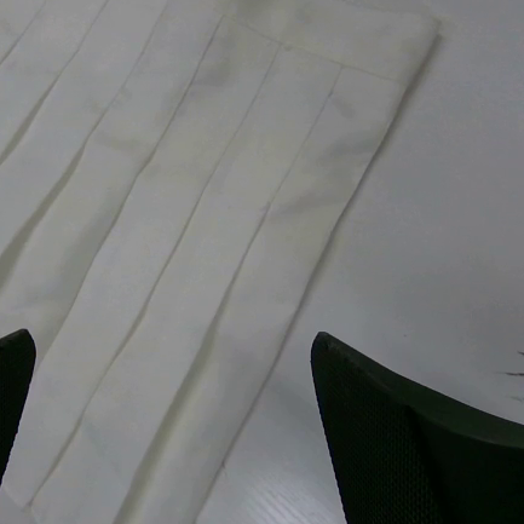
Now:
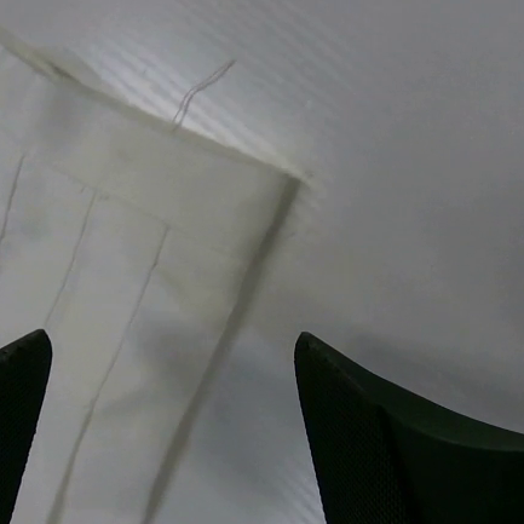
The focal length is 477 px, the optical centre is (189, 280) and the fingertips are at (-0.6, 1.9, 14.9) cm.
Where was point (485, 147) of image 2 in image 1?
out of view
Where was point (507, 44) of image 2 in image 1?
out of view
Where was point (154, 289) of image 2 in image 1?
[328, 114]
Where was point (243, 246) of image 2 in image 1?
[403, 75]
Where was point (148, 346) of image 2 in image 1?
[318, 159]
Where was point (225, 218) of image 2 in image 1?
[390, 55]
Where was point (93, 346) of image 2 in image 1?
[269, 163]
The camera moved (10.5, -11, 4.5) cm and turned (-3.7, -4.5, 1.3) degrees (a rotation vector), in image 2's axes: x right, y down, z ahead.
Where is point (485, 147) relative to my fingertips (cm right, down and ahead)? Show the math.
Match in image 1: out of view, so can't triangulate
Depth: about 15.1 cm
Right of the camera: about 9.5 cm
Down from the camera: about -4.3 cm
Offset = (right, down, depth) - fingertips = (9.5, -4.3, 15.1) - (-0.6, 1.9, 14.9) = (10.1, -6.2, 0.2) cm
Would the fingertips close on that exact spot? no
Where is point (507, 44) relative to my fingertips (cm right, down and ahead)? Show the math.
Match in image 1: out of view, so can't triangulate
Depth: about 14.6 cm
Right of the camera: about 9.9 cm
Down from the camera: about -7.4 cm
Offset = (right, down, depth) - fingertips = (9.9, -7.4, 14.6) - (-0.6, 1.9, 14.9) = (10.5, -9.3, -0.3) cm
Would the fingertips close on that exact spot? no
